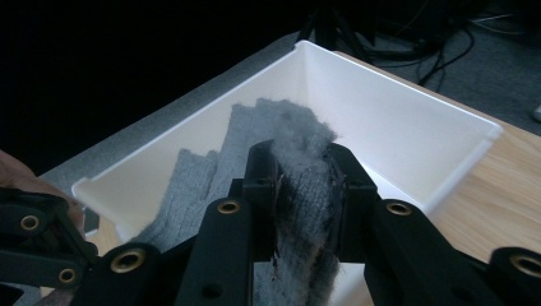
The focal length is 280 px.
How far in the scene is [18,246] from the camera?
91 mm

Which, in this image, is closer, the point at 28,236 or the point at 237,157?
the point at 28,236

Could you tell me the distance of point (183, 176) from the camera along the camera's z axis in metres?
0.164

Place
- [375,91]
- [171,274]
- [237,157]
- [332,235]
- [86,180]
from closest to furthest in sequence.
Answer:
[171,274], [332,235], [237,157], [86,180], [375,91]

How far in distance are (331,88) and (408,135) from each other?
10.4cm

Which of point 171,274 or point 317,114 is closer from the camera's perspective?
point 171,274

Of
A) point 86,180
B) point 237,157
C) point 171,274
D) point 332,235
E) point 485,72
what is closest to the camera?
point 171,274

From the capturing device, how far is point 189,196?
0.155 metres

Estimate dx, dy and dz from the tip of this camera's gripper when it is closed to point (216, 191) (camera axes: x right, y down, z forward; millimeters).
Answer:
(-36, 13, 27)

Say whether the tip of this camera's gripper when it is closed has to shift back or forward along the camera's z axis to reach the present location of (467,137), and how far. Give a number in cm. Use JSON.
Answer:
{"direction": "forward", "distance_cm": 11.1}

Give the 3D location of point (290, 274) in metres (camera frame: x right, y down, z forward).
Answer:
(0.007, 0.042, 0.094)

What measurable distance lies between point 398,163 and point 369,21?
56.80 inches

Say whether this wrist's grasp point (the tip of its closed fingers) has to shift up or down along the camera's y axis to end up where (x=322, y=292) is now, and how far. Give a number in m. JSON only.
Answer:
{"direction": "down", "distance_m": 0.041}

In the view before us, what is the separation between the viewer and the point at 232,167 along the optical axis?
0.147 metres

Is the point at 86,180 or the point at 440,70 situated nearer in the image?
the point at 86,180

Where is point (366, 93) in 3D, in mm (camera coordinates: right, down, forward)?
(102, -62, 292)

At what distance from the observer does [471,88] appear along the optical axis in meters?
1.240

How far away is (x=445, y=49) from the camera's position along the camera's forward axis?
1.441m

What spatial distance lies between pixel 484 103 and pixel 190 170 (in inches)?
55.54

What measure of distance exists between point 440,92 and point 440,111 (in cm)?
122.9

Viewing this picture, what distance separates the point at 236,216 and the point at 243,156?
0.084 meters

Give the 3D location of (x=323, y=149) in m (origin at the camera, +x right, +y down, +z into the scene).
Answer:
(0.021, -0.001, 0.111)

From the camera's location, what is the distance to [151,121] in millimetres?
1463

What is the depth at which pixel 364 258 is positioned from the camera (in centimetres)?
8.1

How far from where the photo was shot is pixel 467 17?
59.96 inches

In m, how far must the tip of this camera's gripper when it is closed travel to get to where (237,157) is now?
0.047

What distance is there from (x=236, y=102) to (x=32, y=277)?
23.7 centimetres
